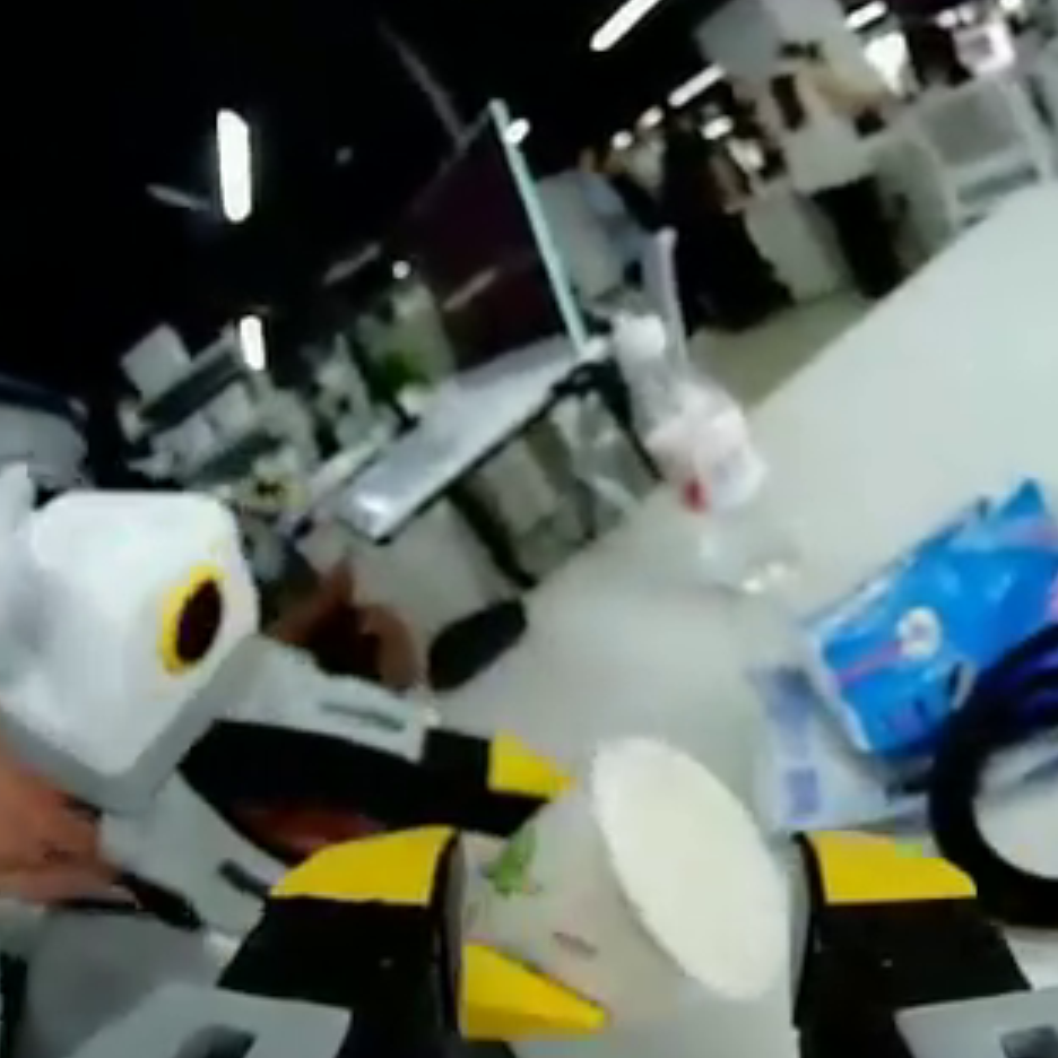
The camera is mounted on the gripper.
Relative to the bottle at (693, 428), does the cup belong to the background or the foreground of the shot?

The foreground.

Moving straight at a fixed speed, which of the bottle at (693, 428) or the cup would take the camera more seconds to touch?

The bottle.

